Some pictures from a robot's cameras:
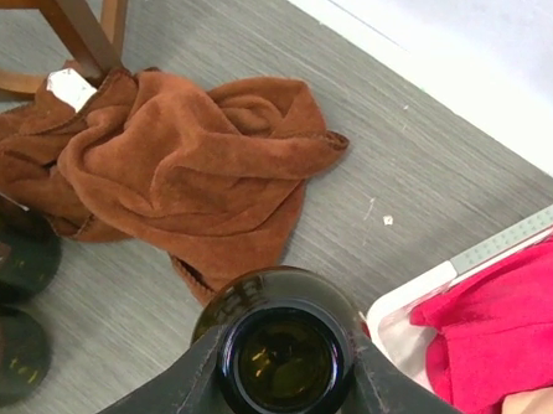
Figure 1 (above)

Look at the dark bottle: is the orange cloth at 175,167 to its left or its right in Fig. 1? Left.
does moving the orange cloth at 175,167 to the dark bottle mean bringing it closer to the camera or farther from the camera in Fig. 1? Closer.
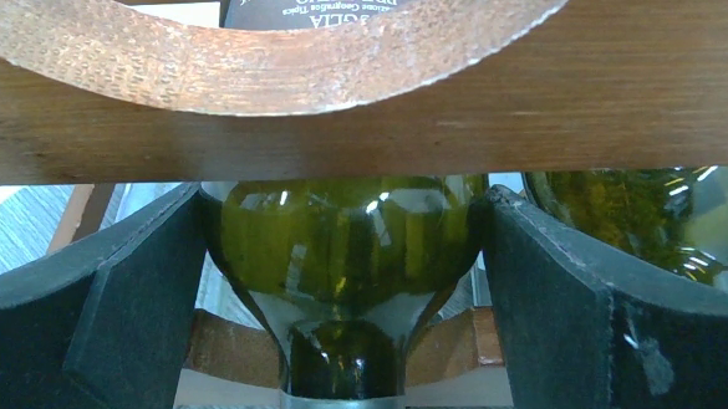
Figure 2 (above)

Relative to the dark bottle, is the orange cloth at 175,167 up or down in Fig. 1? Up.
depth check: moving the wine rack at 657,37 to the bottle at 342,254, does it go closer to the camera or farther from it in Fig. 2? Farther.
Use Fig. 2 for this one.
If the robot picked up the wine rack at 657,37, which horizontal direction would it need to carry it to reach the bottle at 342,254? Left.
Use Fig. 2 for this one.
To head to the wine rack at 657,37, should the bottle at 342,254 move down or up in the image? Up.
